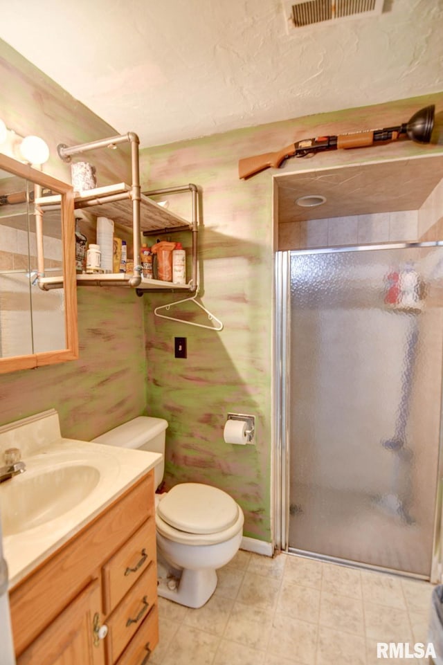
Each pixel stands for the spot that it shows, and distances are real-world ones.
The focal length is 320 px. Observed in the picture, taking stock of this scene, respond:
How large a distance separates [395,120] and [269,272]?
88 centimetres

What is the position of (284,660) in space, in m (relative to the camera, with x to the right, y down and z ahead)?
(0.24, 1.27, 1.23)

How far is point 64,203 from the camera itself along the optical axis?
1219 mm

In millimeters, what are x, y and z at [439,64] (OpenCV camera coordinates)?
(836, -1029, 1216)

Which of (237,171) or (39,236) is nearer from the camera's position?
(39,236)

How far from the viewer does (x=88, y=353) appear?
1490 millimetres

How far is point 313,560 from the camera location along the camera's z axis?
174 cm

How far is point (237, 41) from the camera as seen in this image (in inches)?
44.4

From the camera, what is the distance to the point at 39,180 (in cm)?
112

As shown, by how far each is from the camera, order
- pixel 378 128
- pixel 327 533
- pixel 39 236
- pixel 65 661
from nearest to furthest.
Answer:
pixel 65 661, pixel 39 236, pixel 378 128, pixel 327 533

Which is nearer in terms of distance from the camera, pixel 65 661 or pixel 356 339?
pixel 65 661

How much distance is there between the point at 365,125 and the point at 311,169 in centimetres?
30

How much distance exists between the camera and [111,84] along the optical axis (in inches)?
51.8

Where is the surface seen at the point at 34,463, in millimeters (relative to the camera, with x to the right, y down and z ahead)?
(-644, 454, 1093)

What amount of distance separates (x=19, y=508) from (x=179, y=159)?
1755 mm

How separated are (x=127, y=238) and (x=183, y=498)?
138 cm

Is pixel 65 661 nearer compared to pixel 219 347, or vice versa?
pixel 65 661

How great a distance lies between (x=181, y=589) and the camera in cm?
147

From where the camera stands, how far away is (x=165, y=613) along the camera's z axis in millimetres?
1424

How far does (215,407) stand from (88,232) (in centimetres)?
112

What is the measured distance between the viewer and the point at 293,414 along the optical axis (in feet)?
5.82

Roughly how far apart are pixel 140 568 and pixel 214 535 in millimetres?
348

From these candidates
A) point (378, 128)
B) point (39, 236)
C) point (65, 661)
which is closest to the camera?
point (65, 661)
